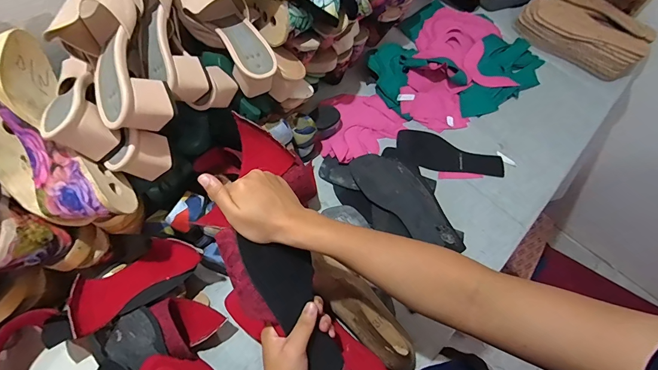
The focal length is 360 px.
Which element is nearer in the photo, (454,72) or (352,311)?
(352,311)

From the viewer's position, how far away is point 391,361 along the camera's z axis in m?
0.476

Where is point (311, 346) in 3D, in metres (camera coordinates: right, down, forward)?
(-0.019, 0.174, 0.386)

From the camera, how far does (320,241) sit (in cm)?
37.2

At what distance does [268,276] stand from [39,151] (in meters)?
0.301

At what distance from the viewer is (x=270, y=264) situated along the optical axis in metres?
0.385

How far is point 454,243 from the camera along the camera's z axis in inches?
23.55

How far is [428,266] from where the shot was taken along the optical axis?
1.151ft

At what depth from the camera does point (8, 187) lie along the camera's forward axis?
435 mm

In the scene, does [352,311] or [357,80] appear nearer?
[352,311]

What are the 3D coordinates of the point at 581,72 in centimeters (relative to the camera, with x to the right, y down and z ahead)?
(56.1, -24.9, 79.2)

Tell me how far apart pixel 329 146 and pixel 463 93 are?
31.0 centimetres

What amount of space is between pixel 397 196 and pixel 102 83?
45.2cm

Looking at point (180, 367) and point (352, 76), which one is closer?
point (180, 367)

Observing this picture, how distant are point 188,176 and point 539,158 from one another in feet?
2.107

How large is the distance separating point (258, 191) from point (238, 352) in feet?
0.952

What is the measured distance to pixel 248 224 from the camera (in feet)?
1.207

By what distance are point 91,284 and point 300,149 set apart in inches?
14.77

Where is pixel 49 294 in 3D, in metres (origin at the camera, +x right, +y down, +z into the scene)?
(-0.365, 0.143, 0.467)

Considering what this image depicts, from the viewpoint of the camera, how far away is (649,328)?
0.243 meters

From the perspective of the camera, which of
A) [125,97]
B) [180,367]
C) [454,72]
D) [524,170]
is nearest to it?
[125,97]

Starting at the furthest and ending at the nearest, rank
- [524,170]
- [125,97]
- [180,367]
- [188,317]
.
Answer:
[524,170], [188,317], [180,367], [125,97]

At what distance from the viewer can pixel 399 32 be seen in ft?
2.731
